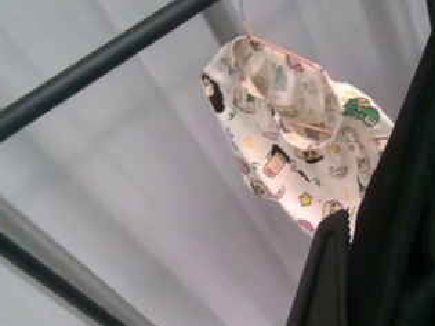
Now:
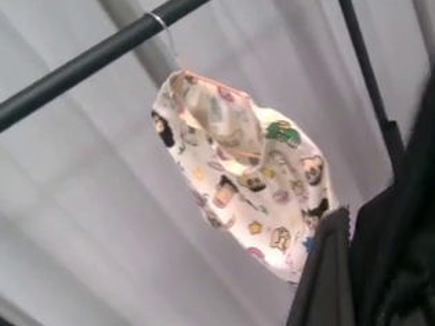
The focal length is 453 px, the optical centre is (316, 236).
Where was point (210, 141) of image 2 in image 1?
[272, 111]
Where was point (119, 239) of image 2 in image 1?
[165, 190]
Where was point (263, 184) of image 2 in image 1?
[320, 157]
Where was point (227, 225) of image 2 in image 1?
[275, 195]
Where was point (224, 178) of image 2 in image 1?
[275, 147]
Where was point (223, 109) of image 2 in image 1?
[289, 79]
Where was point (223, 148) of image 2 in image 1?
[283, 119]
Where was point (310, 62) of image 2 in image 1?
[372, 14]
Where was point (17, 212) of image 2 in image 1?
[69, 158]
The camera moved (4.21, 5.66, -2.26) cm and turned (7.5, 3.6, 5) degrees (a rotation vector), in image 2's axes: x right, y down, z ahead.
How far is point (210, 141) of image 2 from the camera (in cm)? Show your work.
Same point in image 1: (272, 111)
Lens distortion: small
Corrected for the turn = (272, 111) rotated by (-7.5, -3.6, -5) degrees = (237, 177)
Shift in y = 177 - 141 = 36 px
Pixels from centre = 177 - 236 = -59 px
Depth = (focal length * move down - pixels from centre * move ahead) / shift = (453 * 5.66 - (-59) * (-2.26)) / 36 = (2563.98 - 133.34) / 36 = 2430.64 / 36 = 67.5 cm
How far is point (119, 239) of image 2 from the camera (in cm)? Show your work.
Same point in image 1: (165, 190)
Lens distortion: small
Corrected for the turn = (165, 190) rotated by (-7.5, -3.6, -5) degrees = (132, 264)
Shift in y = 264 - 239 = 25 px
Pixels from centre = 264 - 236 = 28 px
Depth = (focal length * move down - pixels from centre * move ahead) / shift = (453 * 5.66 - 28 * (-2.26)) / 25 = (2563.98 - (-63.28)) / 25 = 2627.26 / 25 = 105.1 cm
